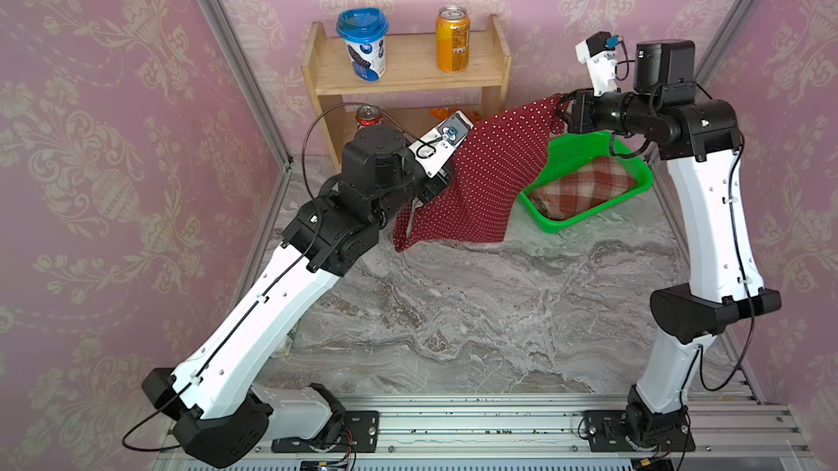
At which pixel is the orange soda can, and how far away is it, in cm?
(453, 24), 70.2 cm
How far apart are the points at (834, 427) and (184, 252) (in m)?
1.290
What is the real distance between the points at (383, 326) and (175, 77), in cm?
68.7
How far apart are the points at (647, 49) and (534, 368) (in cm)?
65.9
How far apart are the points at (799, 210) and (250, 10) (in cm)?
125.5
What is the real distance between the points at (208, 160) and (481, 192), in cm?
64.0
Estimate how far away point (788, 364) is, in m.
0.785
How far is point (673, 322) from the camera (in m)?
0.519
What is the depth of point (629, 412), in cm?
68.1
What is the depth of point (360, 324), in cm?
89.3
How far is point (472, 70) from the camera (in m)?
0.795
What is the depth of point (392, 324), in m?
0.892
